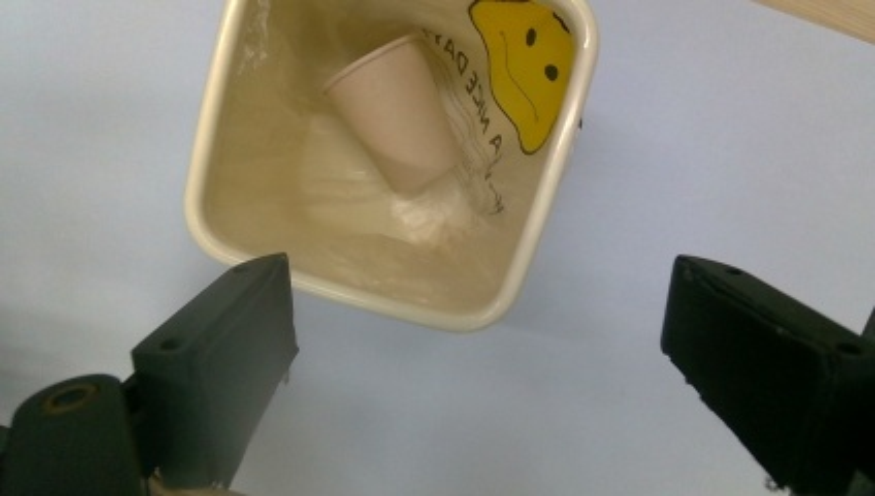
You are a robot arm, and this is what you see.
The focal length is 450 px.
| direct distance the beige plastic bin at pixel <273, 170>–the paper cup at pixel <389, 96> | 8.4 cm |
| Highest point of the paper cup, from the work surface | 7.2 cm |
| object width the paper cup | 5.3 cm |
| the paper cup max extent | 8.1 cm |
